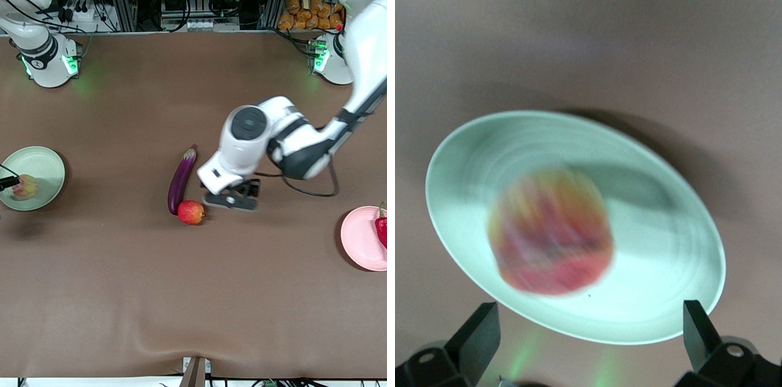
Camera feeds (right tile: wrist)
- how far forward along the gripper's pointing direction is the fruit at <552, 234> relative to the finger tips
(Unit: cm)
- Approximately 4.8 cm.
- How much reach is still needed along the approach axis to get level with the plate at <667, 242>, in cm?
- That'd be 6.2 cm.
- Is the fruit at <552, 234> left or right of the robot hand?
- Pretty sure it's left.
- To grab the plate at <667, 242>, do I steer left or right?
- I'm going with right.
